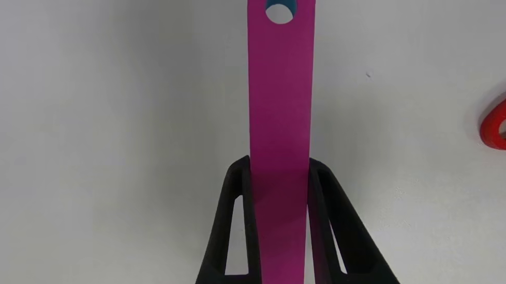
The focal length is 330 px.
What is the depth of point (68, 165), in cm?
17.4
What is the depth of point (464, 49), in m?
0.145
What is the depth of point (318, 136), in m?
0.158
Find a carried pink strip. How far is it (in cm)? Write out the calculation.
Pixel: (280, 103)
Opposite edges: (250, 166), (309, 166)
Size in pixels = 309 − 250 = 59 px
Actual size ≈ 2.1 cm
Depth = focal length × actual size ÷ size in pixels = 330 × 2.1 ÷ 59 = 11.7 cm
